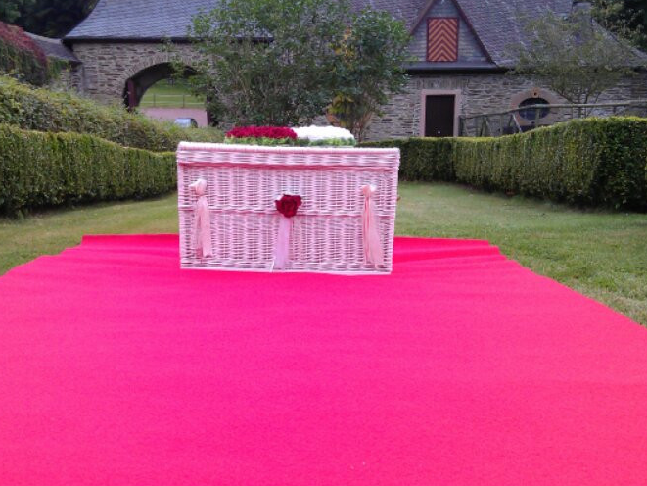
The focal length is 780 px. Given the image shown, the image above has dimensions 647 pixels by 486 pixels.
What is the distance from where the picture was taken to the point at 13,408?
2.30m

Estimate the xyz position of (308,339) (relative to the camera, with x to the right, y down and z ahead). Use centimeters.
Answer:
(-6, 40, 326)

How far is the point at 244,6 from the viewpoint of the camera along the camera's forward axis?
16849 millimetres

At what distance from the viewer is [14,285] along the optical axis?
166 inches

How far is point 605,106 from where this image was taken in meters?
13.6

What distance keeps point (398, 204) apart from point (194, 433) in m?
10.5

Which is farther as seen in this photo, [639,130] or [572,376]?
[639,130]

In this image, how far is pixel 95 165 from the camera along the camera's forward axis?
11163 millimetres

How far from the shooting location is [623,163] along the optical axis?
9.61 m

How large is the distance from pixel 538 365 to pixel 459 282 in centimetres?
176

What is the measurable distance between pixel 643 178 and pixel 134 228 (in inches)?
235

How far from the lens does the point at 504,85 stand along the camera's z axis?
26.5 m

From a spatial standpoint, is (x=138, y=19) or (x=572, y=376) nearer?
(x=572, y=376)

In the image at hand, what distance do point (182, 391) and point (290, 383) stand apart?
37 centimetres

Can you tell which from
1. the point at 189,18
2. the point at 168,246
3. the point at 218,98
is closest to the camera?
the point at 168,246

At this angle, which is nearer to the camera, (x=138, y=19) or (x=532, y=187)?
(x=532, y=187)

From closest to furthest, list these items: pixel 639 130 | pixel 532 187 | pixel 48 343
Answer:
pixel 48 343
pixel 639 130
pixel 532 187

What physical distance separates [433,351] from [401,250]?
9.97 ft

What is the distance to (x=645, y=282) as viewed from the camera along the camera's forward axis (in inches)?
191

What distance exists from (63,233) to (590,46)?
19776 millimetres

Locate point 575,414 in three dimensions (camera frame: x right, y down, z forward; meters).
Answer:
(0.75, 0.51, 2.38)

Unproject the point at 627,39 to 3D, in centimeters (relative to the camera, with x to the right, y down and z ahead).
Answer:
(989, -662, 2620)

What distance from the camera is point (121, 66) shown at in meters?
28.6
